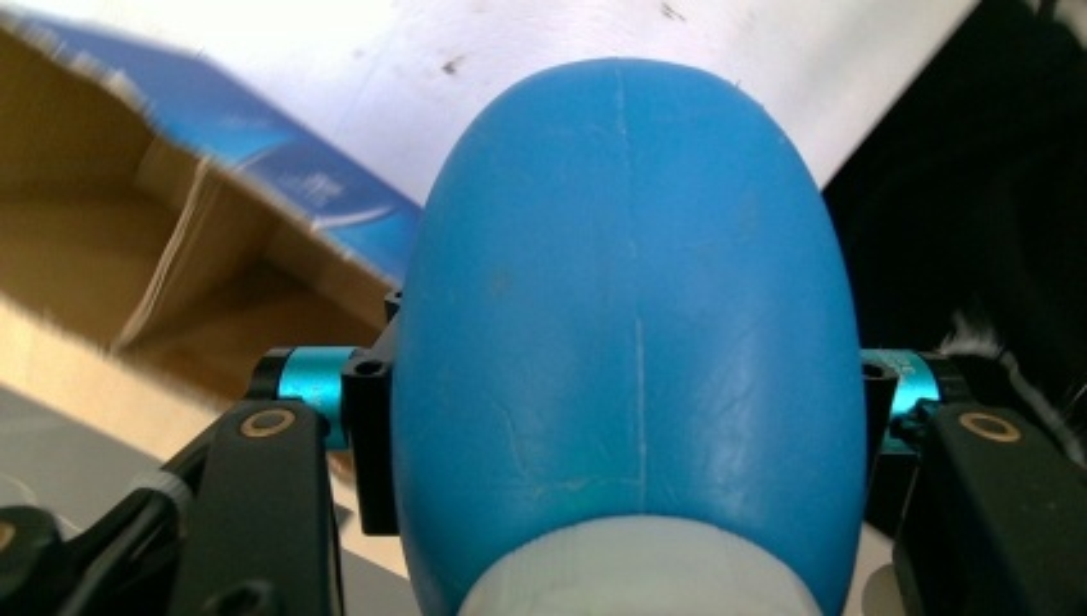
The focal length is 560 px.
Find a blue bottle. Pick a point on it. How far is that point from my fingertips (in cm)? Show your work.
Where the fingertips would meet: pixel (591, 345), depth ≈ 11.4 cm
Blue bottle: pixel (621, 296), depth ≈ 6.8 cm
Ahead = object depth - fingertip depth = 6.8 - 11.4 = -4.6 cm
Right of the fingertips ≈ 0.0 cm
Down from the fingertips ≈ -0.9 cm
Total distance = sqrt(ahead^2 + right^2 + down^2) = sqrt((-4.6)^2 + 0.0^2 + (-0.9)^2) = 4.7 cm
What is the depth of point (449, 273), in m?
0.07
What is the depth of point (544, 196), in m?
0.07
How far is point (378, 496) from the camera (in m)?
0.09
